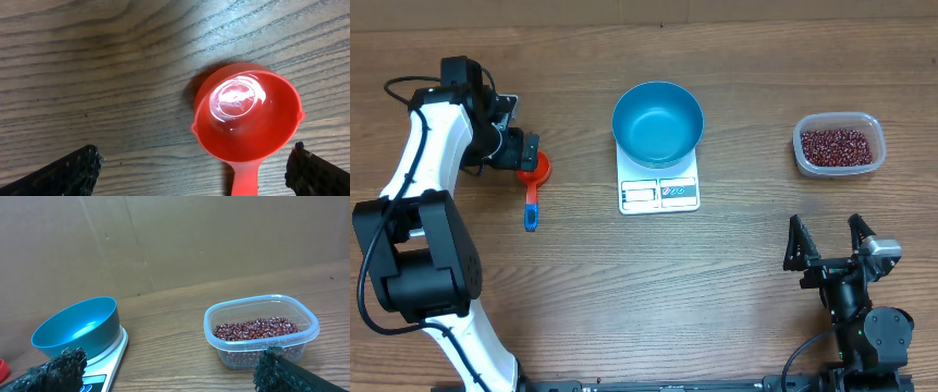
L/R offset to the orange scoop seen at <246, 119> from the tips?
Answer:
Maybe 3.7 centimeters right.
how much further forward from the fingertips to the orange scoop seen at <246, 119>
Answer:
Roughly 4.9 centimeters.
